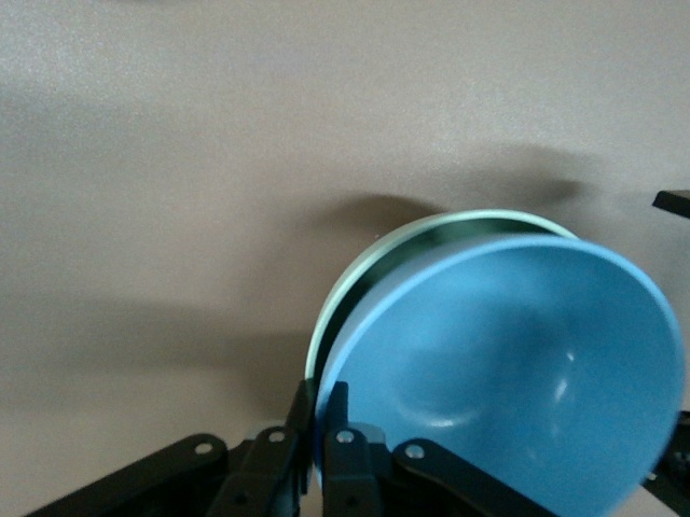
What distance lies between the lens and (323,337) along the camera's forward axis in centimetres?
16.1

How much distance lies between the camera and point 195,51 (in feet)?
0.54

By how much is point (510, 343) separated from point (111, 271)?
0.584 ft

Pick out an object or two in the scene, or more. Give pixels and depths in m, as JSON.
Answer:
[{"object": "green bowl", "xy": [453, 218], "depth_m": 0.168}]

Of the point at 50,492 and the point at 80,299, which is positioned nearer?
the point at 80,299

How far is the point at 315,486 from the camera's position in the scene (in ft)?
0.74

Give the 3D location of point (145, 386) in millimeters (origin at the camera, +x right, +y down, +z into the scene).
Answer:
(-98, 59, 200)

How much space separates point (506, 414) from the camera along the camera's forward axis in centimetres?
18.5

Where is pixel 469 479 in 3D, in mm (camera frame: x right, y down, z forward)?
(29, 52, 99)

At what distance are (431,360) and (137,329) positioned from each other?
0.14 meters

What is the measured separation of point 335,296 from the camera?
16.0 centimetres

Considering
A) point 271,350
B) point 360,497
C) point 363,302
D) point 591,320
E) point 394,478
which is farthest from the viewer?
point 271,350

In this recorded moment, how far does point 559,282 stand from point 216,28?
168 mm

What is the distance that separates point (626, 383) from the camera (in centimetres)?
15.6

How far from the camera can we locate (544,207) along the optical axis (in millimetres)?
210

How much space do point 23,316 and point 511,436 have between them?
220 mm

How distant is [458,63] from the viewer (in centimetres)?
18.4

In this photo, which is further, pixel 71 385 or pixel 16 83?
pixel 71 385
